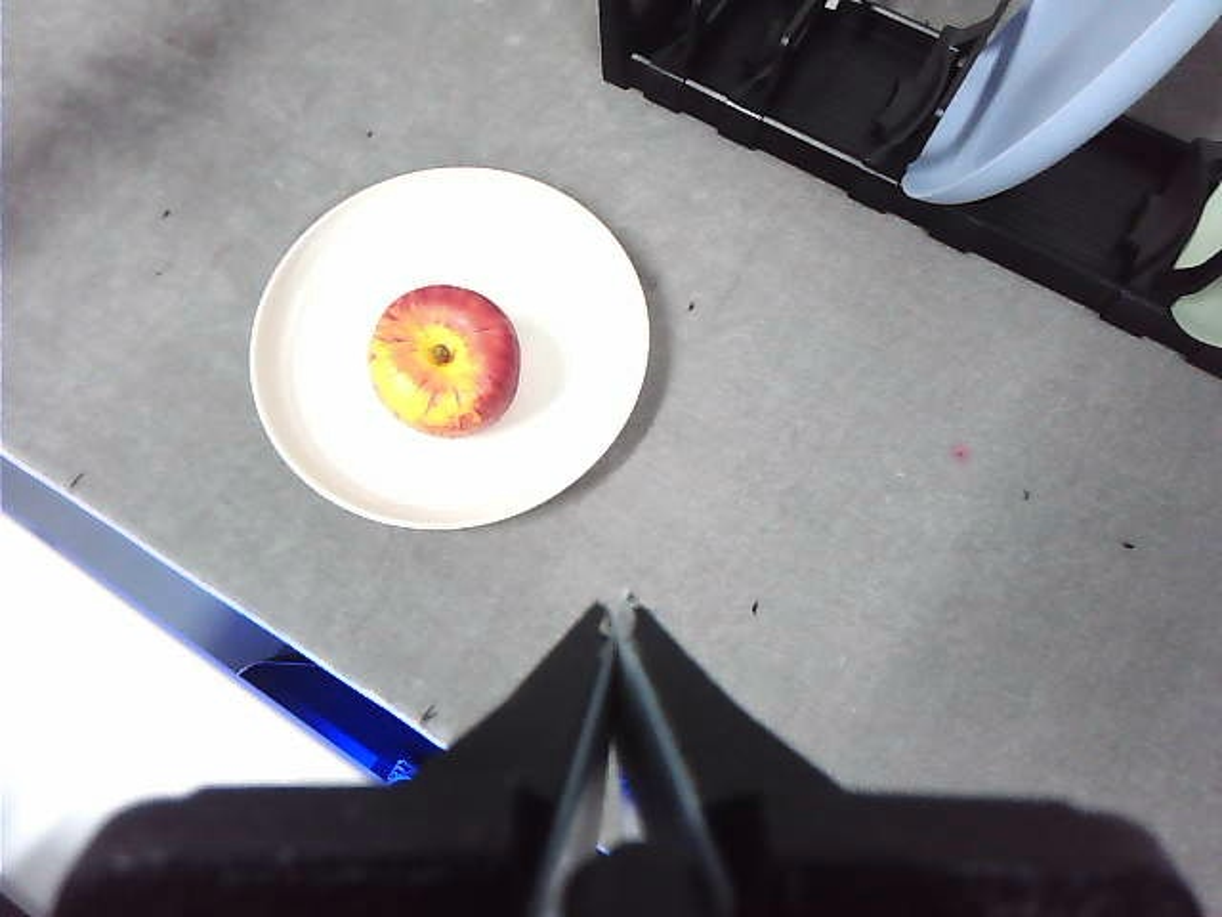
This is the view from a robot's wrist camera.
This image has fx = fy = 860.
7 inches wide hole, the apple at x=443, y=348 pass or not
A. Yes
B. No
A
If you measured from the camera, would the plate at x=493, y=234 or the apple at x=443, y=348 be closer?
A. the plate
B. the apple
B
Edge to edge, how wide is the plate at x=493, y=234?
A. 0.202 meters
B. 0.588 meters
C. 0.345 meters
A
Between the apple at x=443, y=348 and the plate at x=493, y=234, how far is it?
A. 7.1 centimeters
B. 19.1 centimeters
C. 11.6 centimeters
C
